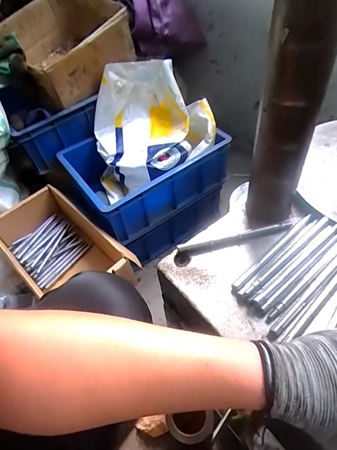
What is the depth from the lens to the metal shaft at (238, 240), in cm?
44.6
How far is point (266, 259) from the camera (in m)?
0.419
